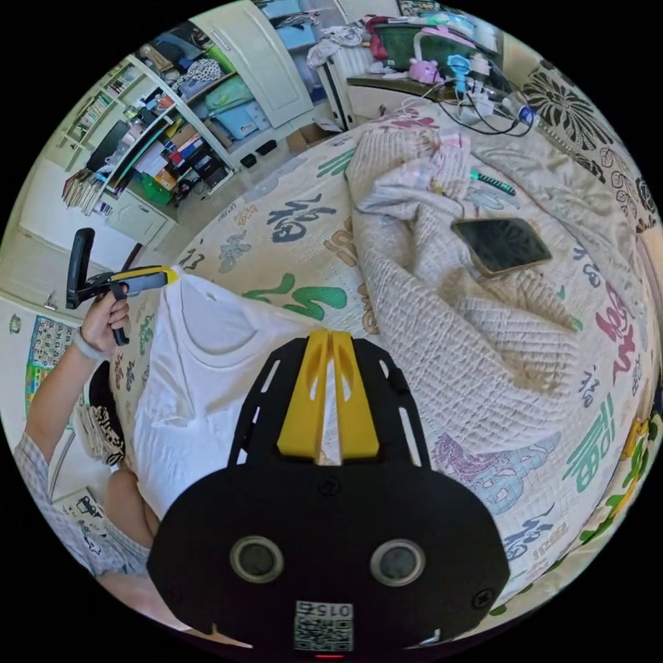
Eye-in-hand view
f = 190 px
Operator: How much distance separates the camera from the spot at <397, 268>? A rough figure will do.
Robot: 15 cm.
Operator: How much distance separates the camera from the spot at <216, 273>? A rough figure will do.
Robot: 28 cm.
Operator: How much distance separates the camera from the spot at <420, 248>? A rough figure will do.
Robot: 16 cm.
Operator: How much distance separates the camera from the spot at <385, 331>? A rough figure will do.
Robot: 17 cm.
